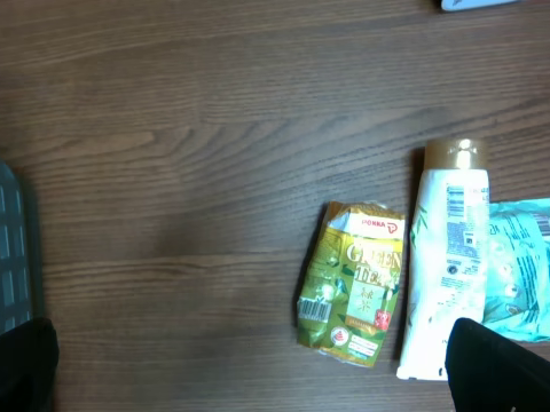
(1) Sideways, where's the green packet located at (347,301) compared to the fingertips?
Solution: With respect to the gripper tips, the lateral displacement of the green packet located at (347,301) is 0.086 m to the right.
(2) how far is the green packet located at (347,301) in front of gripper along the direction its pointing
Solution: The along-axis distance from the fingertips to the green packet located at (347,301) works out to 0.174 m.
(3) Looking at the gripper, is the white tube located at (448,235) off to its left or its right?
Solution: Measured against the claw, the white tube located at (448,235) lies right.
